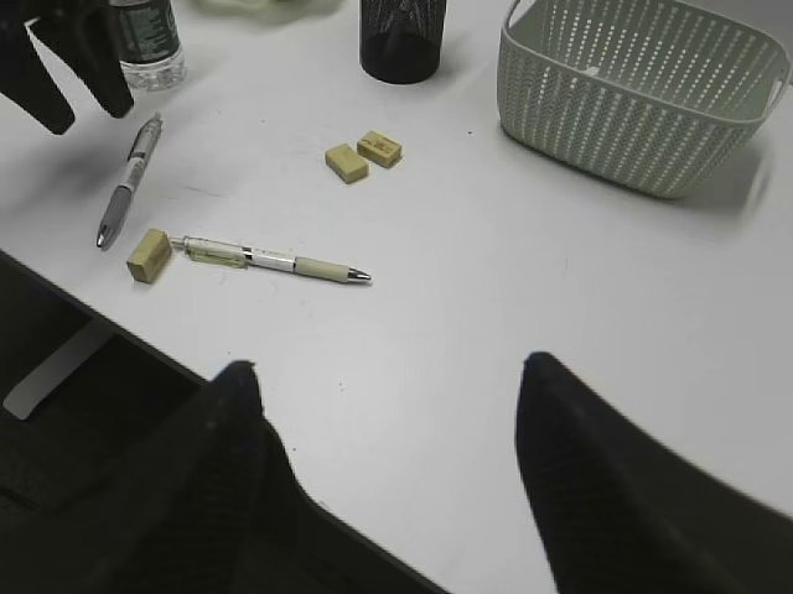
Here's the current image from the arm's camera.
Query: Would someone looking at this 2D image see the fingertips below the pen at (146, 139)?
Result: yes
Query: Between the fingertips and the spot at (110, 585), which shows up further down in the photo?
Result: the spot at (110, 585)
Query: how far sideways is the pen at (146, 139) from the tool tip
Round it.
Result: 8 inches to the left
